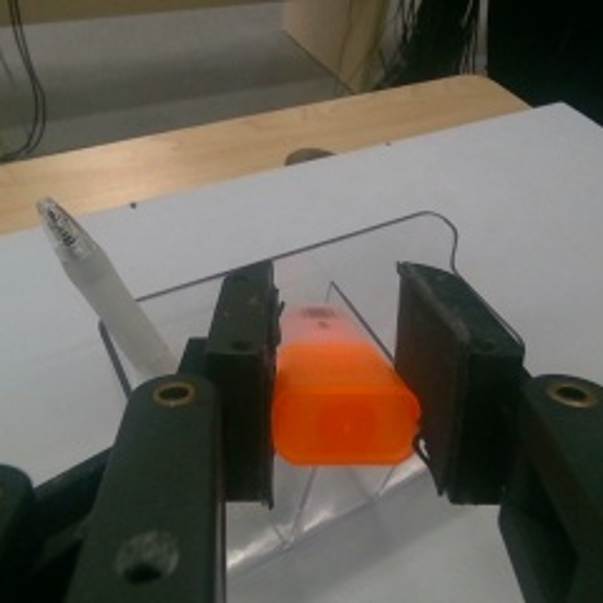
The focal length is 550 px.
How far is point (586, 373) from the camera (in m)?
0.29
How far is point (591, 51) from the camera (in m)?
1.07
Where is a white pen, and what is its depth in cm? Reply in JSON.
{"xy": [84, 257], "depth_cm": 14.1}
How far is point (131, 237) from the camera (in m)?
0.33
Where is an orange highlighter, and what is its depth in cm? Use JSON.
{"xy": [345, 405], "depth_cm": 8.1}
